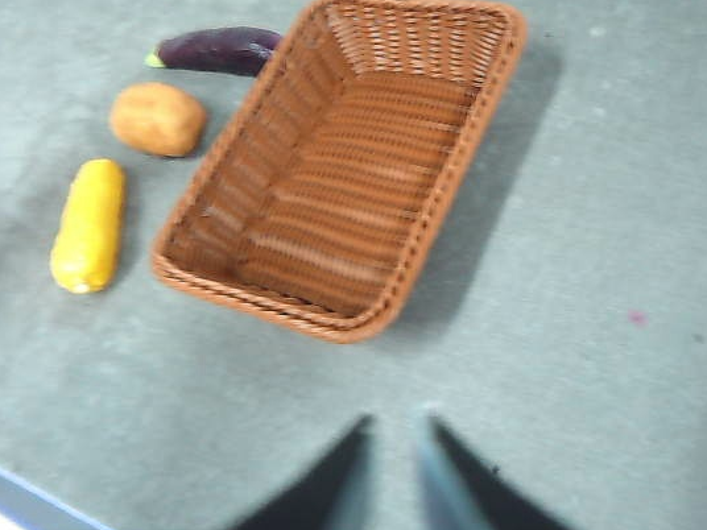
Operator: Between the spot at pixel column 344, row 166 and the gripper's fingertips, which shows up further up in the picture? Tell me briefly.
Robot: In the picture, the spot at pixel column 344, row 166 appears further up.
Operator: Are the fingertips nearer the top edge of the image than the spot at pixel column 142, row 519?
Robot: Yes.
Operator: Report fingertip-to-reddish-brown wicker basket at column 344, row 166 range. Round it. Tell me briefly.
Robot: Roughly 15 inches.
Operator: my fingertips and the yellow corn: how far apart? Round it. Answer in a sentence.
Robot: The yellow corn is 17 inches away.
